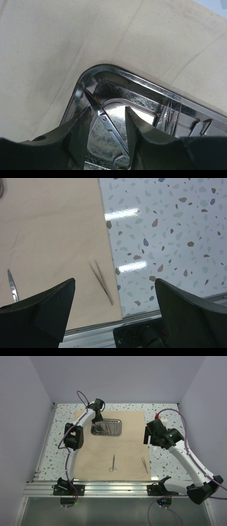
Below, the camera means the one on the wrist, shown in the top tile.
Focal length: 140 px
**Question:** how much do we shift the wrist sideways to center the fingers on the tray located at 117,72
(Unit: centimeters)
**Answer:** 1.0 centimeters right

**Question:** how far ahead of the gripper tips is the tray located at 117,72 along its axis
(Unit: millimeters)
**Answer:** 35 millimeters

